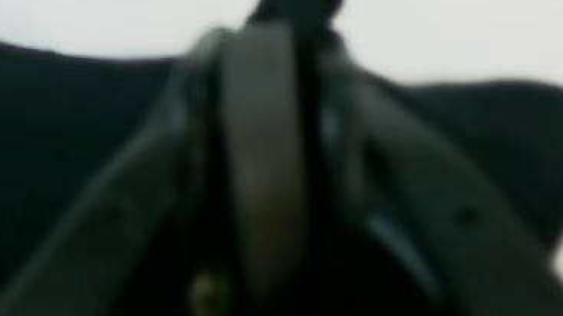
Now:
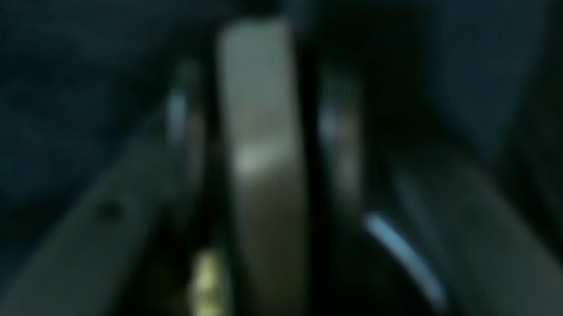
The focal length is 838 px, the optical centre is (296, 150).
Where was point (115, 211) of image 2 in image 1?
on the gripper
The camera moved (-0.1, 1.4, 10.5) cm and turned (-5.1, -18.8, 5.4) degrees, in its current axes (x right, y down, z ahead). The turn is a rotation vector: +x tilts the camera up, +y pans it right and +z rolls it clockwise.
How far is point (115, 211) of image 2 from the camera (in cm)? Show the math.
Match in image 1: it moves with the camera, so can't triangulate
Estimated depth ≈ 8.8 cm
